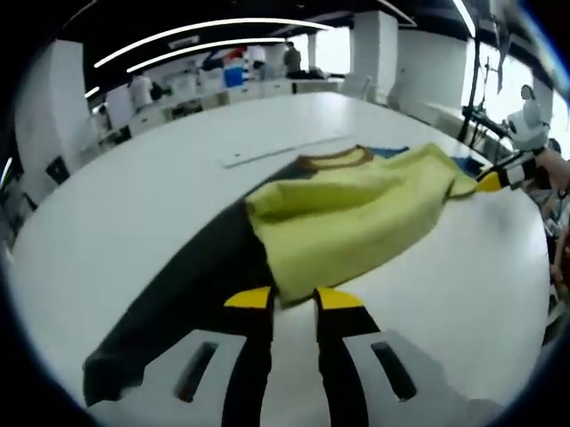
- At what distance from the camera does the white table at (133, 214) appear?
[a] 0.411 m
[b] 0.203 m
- b
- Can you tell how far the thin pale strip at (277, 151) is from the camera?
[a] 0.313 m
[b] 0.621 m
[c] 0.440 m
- a
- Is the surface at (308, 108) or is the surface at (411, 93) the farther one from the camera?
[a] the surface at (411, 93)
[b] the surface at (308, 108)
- a
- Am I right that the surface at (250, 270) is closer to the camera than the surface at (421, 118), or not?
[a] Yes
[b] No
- a
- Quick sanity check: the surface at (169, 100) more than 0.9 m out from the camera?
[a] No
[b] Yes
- b
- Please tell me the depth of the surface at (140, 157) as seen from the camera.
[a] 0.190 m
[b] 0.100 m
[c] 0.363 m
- c
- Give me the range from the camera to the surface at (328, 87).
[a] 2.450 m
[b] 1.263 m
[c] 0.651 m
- a
